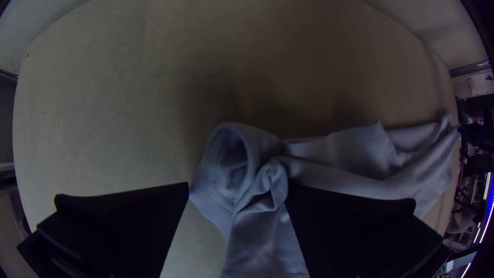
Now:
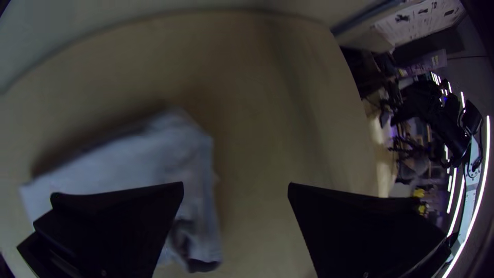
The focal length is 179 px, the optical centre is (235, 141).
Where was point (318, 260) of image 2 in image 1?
on the gripper
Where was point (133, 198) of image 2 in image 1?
on the gripper
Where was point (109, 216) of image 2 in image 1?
on the gripper
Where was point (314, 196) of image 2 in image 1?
on the gripper
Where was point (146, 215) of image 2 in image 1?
on the gripper
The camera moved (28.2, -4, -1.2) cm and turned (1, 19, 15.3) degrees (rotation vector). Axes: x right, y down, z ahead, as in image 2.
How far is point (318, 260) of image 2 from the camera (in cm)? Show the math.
Same point in image 1: it moves with the camera, so can't triangulate
Depth ≈ 6.6 cm
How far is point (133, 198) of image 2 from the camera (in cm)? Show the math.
Same point in image 1: it moves with the camera, so can't triangulate
Depth ≈ 5.6 cm
